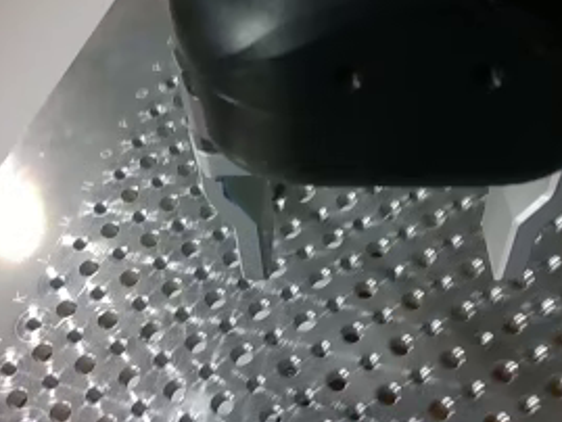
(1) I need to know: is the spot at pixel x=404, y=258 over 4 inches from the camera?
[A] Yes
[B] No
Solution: [A]
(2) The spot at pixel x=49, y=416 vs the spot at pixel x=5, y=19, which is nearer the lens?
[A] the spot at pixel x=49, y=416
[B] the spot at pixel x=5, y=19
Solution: [A]
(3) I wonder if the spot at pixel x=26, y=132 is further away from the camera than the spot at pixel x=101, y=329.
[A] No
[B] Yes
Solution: [B]
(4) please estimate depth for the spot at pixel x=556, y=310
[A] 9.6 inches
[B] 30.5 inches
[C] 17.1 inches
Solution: [A]
